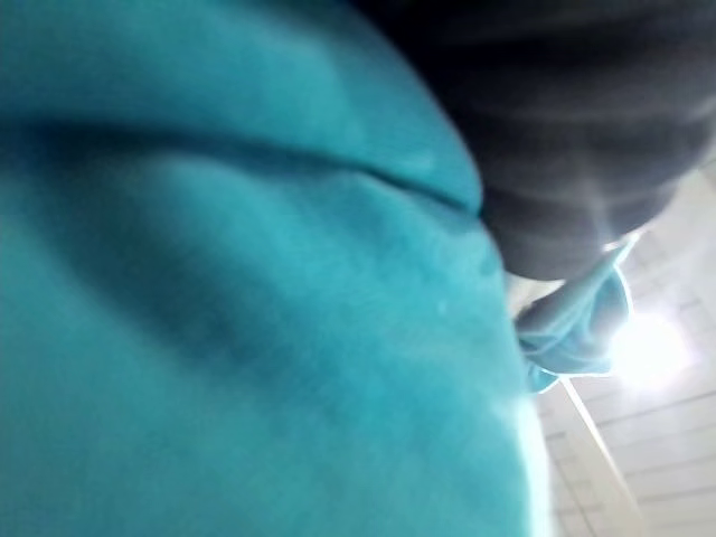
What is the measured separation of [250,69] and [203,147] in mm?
12

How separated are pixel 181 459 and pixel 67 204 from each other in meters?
0.035

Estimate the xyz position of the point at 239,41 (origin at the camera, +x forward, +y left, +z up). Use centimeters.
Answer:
(4.3, 1.6, 3.0)

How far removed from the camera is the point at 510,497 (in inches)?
2.25

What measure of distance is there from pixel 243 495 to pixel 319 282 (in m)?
0.028

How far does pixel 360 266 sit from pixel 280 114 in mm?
25

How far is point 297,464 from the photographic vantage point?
0.145 ft

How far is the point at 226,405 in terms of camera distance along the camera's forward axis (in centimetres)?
4.3

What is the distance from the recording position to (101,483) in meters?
0.037

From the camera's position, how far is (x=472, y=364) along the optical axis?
0.205 feet

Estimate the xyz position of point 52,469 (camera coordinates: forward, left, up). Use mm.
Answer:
(36, 34, -21)

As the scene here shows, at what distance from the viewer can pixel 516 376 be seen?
0.068m

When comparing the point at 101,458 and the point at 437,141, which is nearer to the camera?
the point at 101,458

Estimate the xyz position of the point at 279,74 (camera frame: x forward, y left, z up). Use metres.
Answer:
(0.046, 0.012, 0.027)

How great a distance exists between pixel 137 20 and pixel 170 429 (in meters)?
0.048

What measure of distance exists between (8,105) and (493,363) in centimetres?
8.2

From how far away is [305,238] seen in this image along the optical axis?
1.98 inches

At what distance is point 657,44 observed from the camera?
7.0 centimetres

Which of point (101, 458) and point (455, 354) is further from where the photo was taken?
point (455, 354)

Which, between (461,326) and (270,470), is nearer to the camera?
(270,470)

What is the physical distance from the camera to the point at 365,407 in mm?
50
